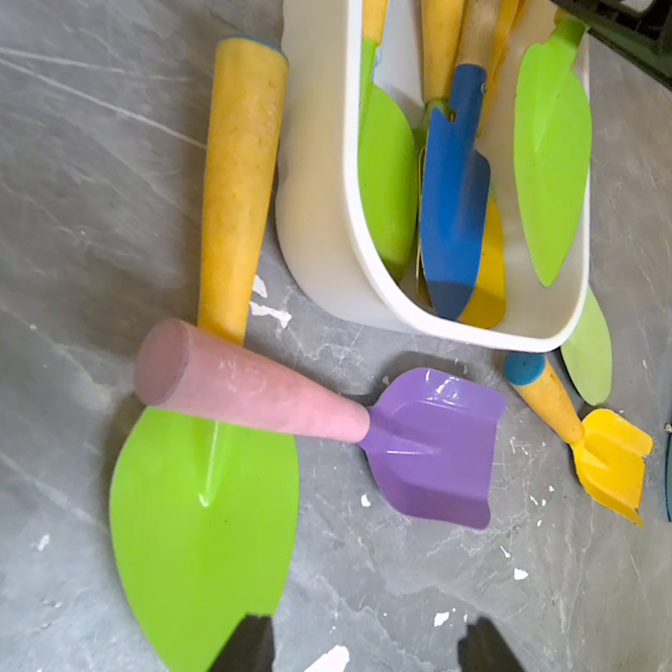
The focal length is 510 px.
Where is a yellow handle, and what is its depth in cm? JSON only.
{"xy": [250, 68], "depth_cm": 17.1}
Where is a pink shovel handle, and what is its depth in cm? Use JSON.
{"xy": [199, 377], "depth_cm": 15.1}
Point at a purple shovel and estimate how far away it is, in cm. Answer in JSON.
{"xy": [426, 431], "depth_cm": 26.7}
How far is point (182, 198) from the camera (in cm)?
18.9
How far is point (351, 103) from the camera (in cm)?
16.3
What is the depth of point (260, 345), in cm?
20.8
